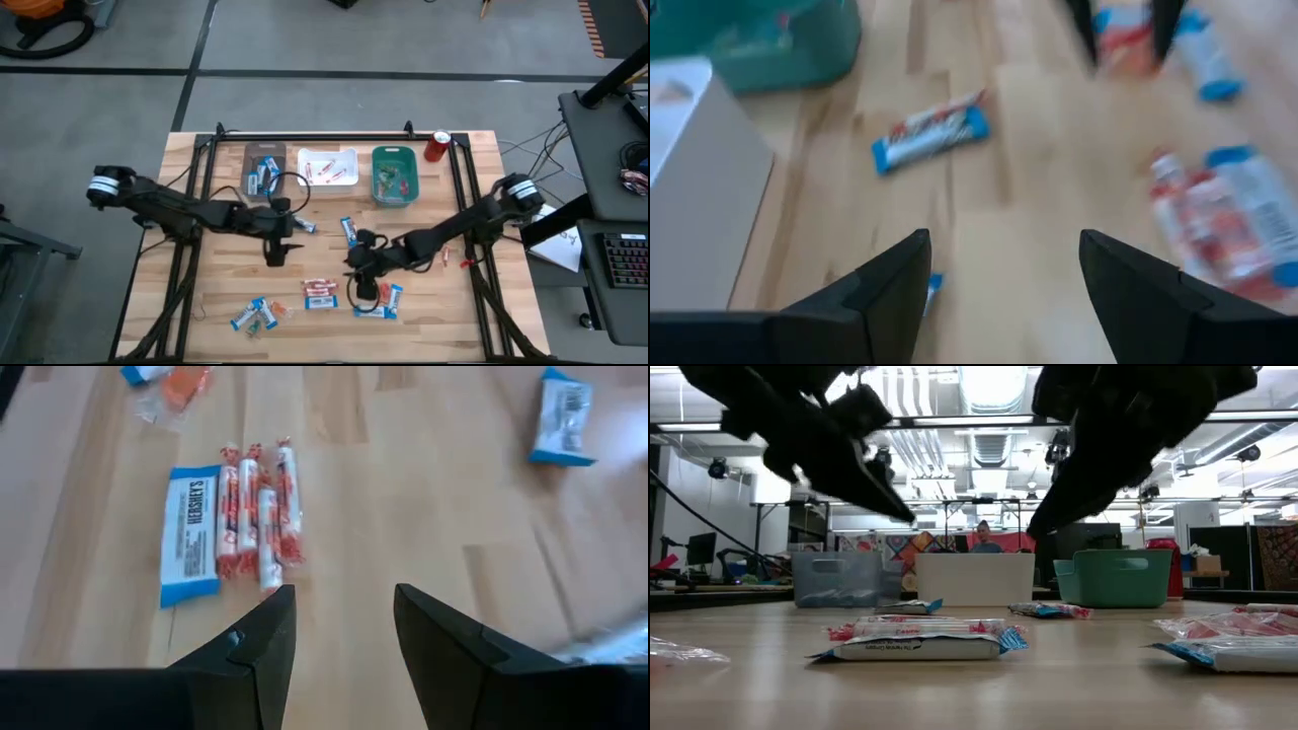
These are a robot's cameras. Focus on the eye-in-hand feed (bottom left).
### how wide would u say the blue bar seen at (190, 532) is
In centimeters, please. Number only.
3.2

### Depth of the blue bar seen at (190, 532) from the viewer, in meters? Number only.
0.192

